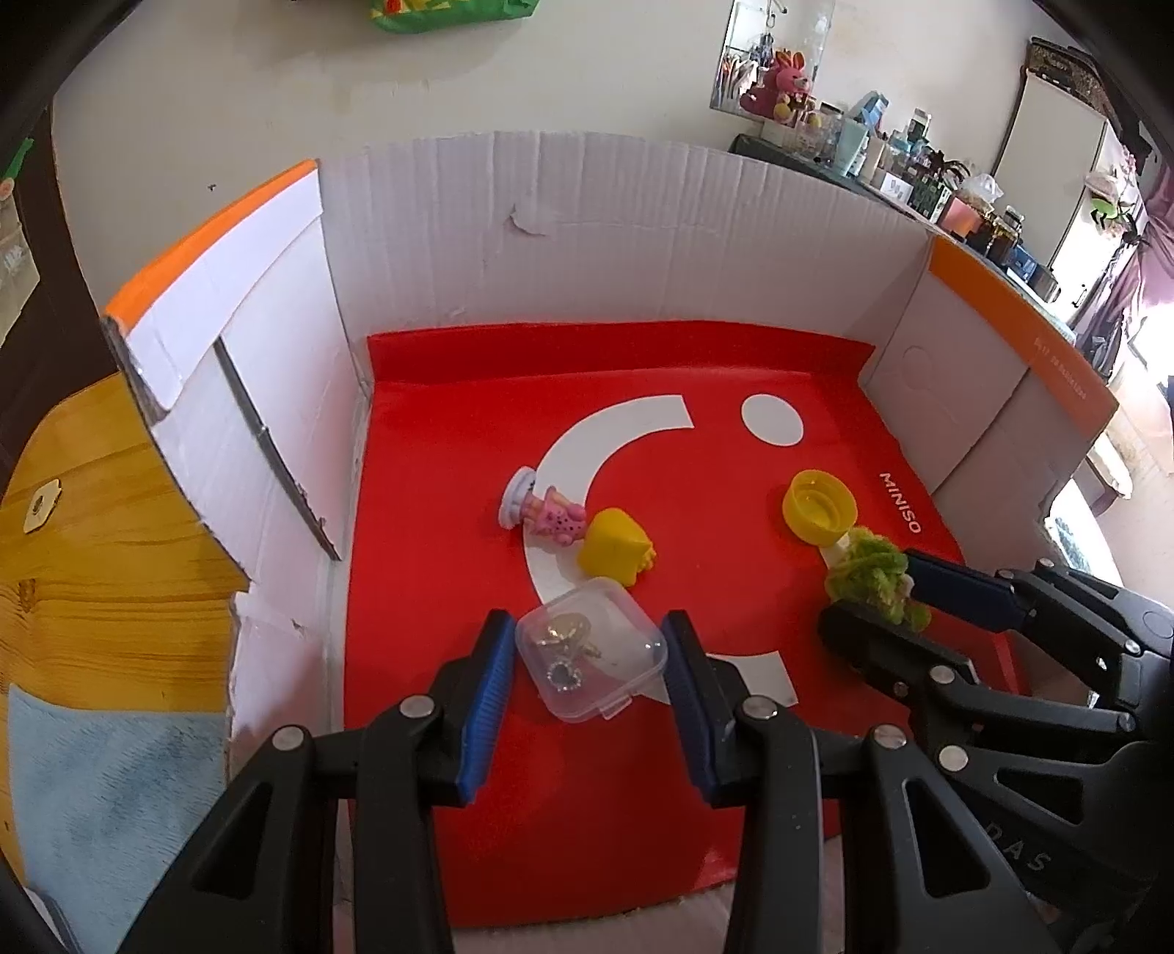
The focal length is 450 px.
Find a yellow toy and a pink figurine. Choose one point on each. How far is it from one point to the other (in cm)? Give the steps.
Yellow toy: at (617, 551), depth: about 13.2 cm
Pink figurine: at (556, 518), depth: about 13.6 cm
Offset across the image: about 2.1 cm
Depth offset = 13.6 - 13.2 = 0.4 cm
Distance = sqrt(offset across the image^2 + depth offset^2) = sqrt(2.1^2 + 0.4^2) = 2.1 cm
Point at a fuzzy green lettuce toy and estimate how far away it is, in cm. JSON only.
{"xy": [870, 574], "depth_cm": 12.2}
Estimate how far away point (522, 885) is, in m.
0.085
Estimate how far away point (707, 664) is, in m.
0.093
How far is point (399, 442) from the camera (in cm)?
16.5
